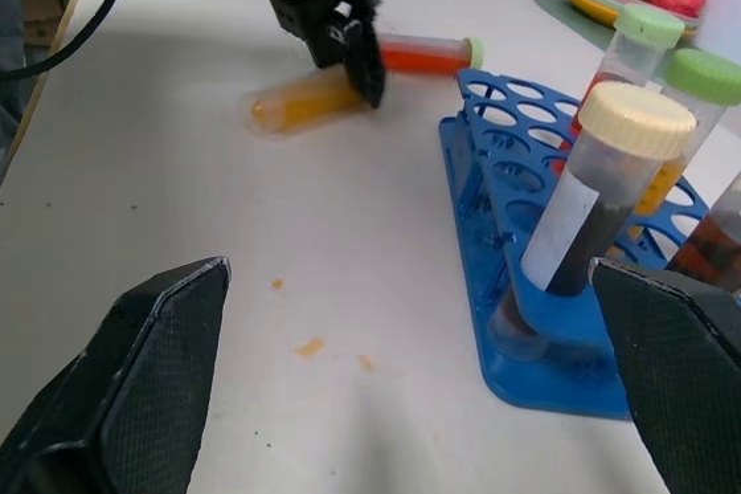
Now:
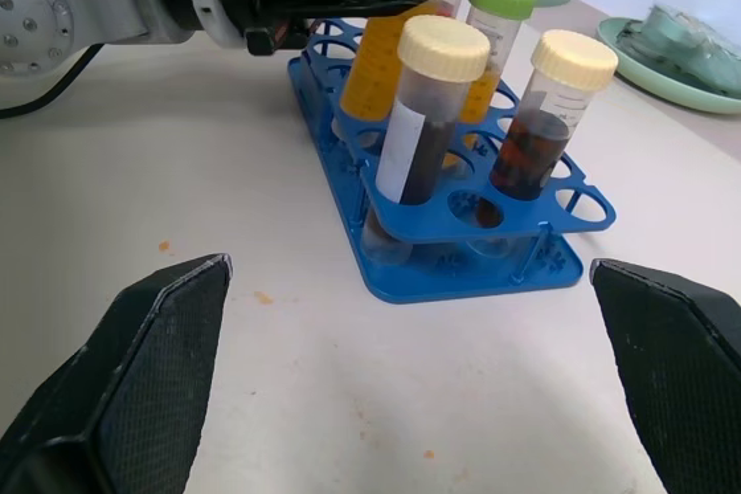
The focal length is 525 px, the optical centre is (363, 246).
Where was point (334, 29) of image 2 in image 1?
[496, 94]
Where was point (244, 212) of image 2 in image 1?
[365, 264]
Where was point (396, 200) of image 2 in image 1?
[542, 287]
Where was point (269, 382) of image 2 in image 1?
[352, 463]
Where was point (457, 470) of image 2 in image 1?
out of view
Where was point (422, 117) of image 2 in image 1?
[595, 194]
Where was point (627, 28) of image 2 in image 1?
out of view
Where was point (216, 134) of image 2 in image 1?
[354, 179]
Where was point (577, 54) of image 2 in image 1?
out of view
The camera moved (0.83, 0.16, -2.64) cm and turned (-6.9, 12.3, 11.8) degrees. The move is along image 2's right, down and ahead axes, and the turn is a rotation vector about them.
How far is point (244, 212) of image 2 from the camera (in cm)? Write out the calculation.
In image 1: (365, 264)
Lens distortion: small
Corrected for the turn = (365, 264) rotated by (6.9, -12.3, -11.8) degrees = (248, 212)
Disparity in x = 248 - 244 = 4 px, too small to triangulate
Depth by eye: about 27.7 cm
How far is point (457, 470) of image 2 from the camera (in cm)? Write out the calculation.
In image 1: out of view, so can't triangulate
Depth by eye: about 19.7 cm
